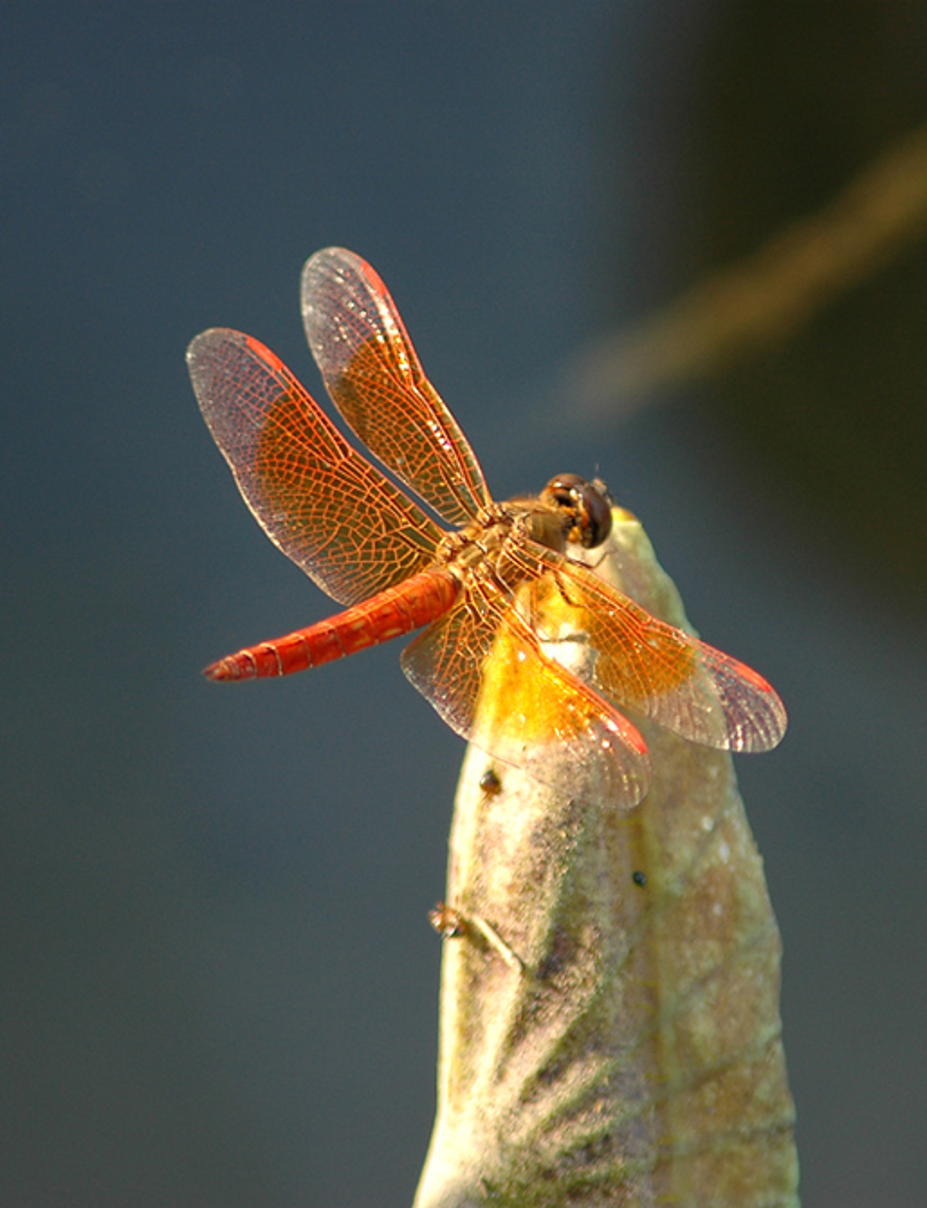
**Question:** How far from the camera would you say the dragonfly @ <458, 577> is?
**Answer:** Approximately 10.7 cm

